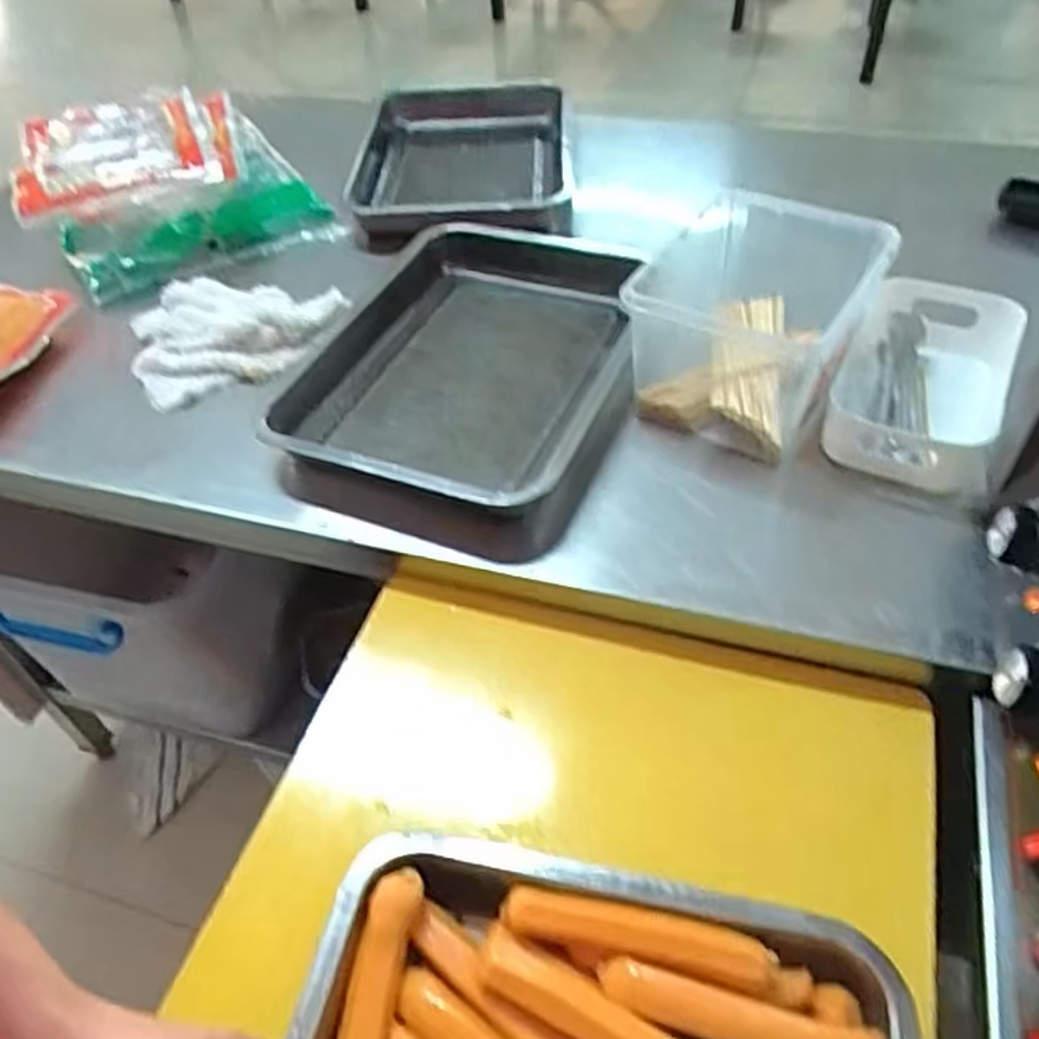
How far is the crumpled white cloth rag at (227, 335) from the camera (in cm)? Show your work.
Edge pixels: (131, 370), (346, 296)
Physical size ≈ 22.5 cm
Size in the image = √((346 - 131)² + (370 - 296)²) = 227 px
Focal length ≈ 840 px
Distance from the camera = focal length × physical size / size in the image = 840 × 22.5 / 227 = 83.3 cm
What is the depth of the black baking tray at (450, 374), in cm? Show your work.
Edge pixels: (263, 414), (628, 414)
Physical size ≈ 32.8 cm
Size in the image = 628 - 263 = 365 px
Distance from the camera = focal length × physical size / size in the image = 840 × 32.8 / 365 = 75.5 cm
